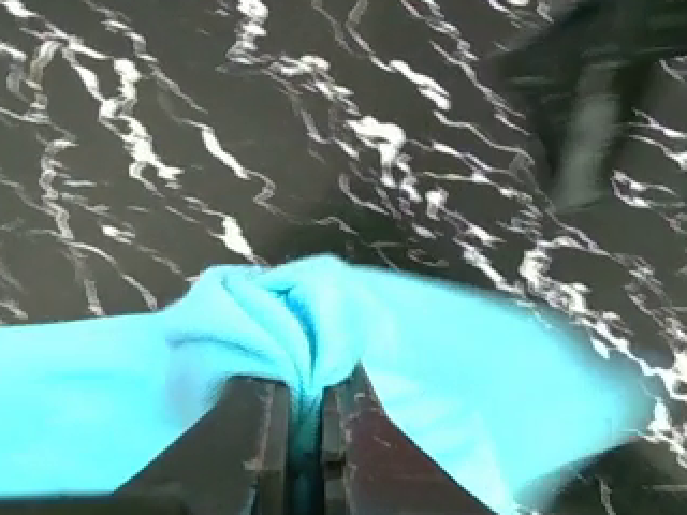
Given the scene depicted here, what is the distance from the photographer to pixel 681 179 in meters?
0.572

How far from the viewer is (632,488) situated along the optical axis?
0.492m

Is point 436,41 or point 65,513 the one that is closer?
point 65,513

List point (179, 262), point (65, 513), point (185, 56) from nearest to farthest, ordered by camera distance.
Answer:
point (65, 513) → point (179, 262) → point (185, 56)

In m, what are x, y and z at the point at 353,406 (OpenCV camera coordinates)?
(0.001, 0.019, 0.108)

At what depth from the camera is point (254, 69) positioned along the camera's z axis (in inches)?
23.98

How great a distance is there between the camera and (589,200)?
0.801 feet

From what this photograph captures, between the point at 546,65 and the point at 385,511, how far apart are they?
20.9 centimetres

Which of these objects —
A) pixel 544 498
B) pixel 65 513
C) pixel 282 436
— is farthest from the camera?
pixel 544 498

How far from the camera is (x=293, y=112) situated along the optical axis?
59.4cm

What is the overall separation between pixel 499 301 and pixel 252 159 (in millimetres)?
193

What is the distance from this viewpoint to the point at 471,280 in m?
0.543

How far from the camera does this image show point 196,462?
0.088 m

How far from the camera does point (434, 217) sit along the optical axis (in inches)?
22.09

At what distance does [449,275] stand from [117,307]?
0.216 meters

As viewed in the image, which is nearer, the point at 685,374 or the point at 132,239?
the point at 685,374

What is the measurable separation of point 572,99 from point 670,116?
39.5cm

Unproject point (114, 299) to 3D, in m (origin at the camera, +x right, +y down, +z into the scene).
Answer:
(-0.148, 0.027, 0.539)

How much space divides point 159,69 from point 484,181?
248 millimetres

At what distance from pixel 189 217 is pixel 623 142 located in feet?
1.224

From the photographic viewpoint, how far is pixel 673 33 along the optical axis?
0.679 ft

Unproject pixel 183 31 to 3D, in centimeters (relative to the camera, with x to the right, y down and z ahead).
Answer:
(-12.0, -17.0, 62.3)
